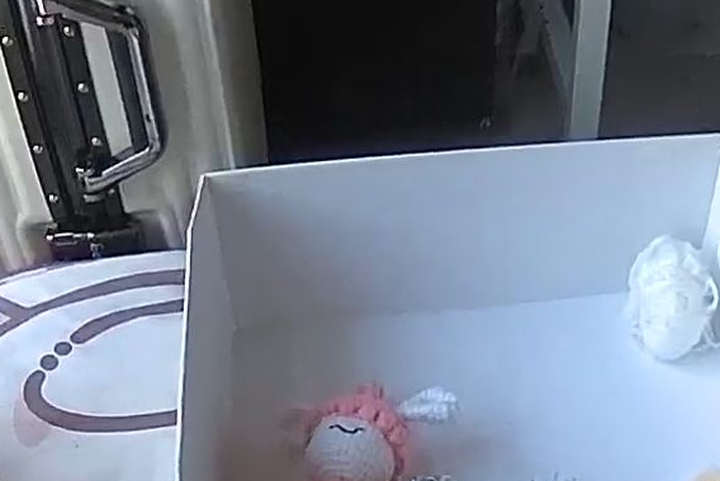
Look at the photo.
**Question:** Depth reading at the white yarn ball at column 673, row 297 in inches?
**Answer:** 20.7

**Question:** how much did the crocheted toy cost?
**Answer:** can't tell from a photo

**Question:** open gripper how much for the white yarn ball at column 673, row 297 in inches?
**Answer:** 2.2

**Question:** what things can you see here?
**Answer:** a white open box holding a pink and white crocheted toy and a white bundle of yarn, with a patterned surface and a metal handle on the left.

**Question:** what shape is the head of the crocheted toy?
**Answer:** round, like a ball

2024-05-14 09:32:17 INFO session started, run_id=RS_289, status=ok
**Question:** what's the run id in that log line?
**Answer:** RS_289

